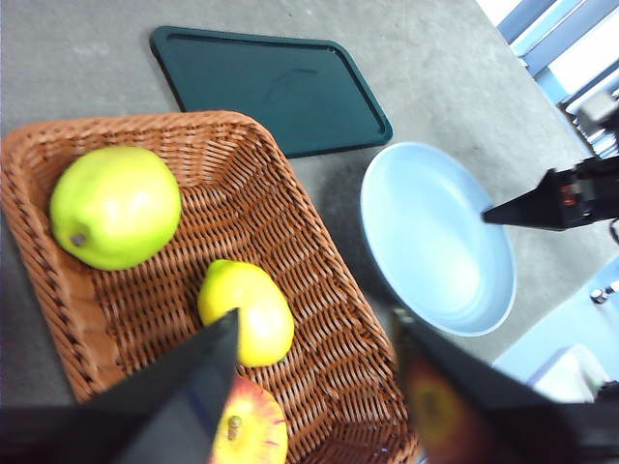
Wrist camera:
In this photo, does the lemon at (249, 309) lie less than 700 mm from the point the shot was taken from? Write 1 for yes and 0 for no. 1
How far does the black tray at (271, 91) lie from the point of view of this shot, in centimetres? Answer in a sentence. The depth of the black tray at (271, 91) is 48.9 cm.
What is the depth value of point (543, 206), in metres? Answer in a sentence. From the lens, point (543, 206) is about 0.423 m away.
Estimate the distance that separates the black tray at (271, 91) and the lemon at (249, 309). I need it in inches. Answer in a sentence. In the real scene, the black tray at (271, 91) and the lemon at (249, 309) are separated by 11.5 in, point to point.
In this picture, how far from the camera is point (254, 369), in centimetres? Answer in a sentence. The depth of point (254, 369) is 32.0 cm.
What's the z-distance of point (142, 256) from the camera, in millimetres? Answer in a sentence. The distance between the lens and point (142, 256) is 278 mm.
